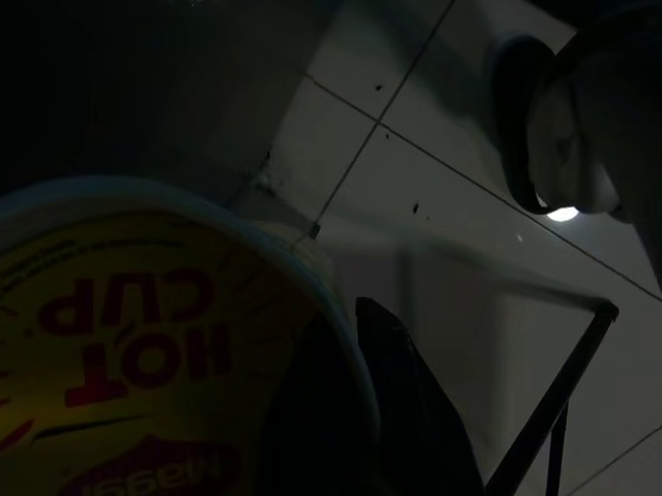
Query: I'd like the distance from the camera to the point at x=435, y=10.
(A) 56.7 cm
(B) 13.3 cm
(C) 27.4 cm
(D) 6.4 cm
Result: A
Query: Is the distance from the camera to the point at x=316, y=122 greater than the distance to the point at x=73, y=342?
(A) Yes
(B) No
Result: A
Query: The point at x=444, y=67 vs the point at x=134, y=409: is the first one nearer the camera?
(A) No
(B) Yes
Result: A
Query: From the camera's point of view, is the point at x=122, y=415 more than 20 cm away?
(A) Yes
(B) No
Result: B
